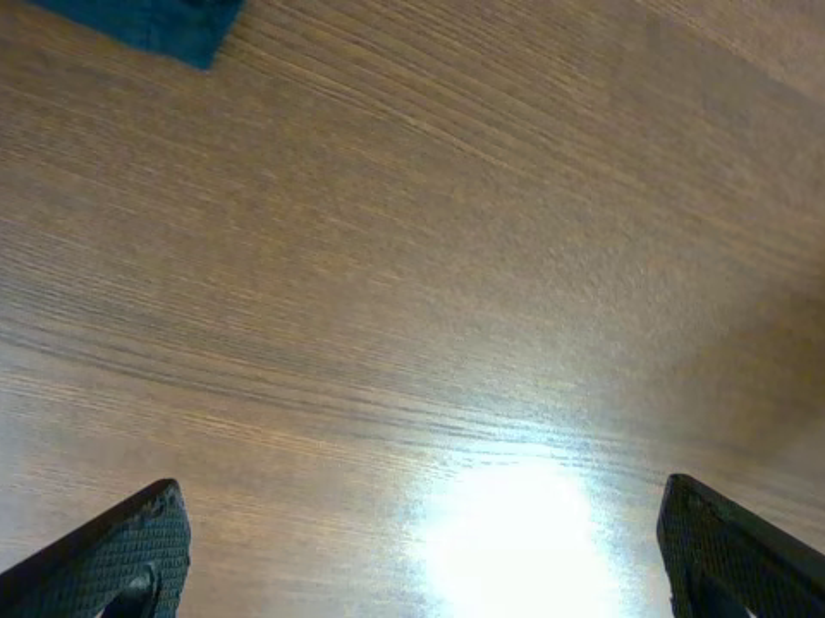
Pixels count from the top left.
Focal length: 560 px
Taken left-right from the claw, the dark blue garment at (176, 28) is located 11.3 cm to the left.
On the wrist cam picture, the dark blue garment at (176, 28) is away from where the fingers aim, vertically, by 7.7 cm up.
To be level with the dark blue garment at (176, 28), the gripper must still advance 20.7 cm.
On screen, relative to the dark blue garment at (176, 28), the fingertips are lower.
